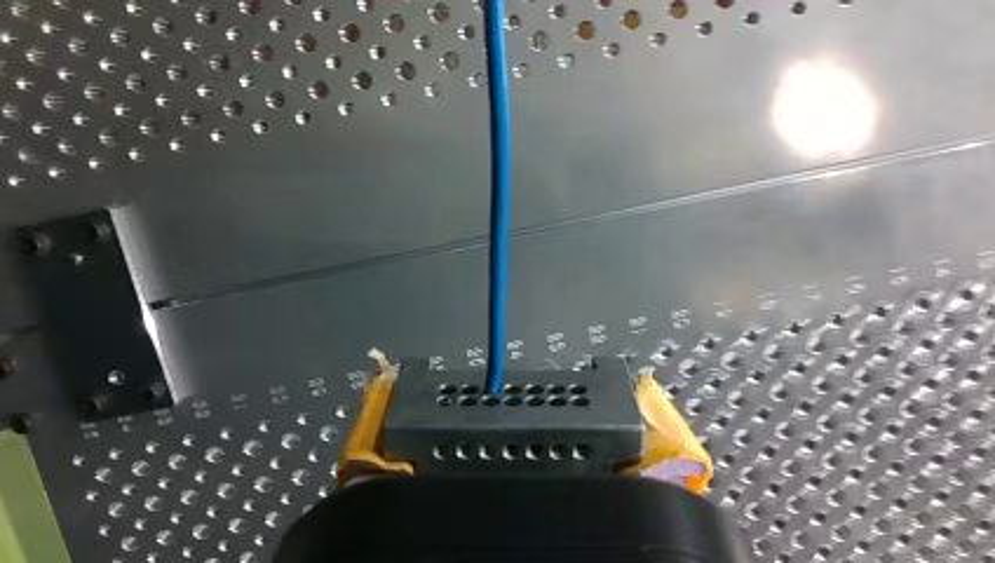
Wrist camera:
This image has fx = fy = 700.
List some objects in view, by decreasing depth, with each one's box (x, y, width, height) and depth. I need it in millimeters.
1. green block: [0, 432, 70, 131]; 371 mm
2. black metal bracket: [16, 209, 158, 211]; 345 mm

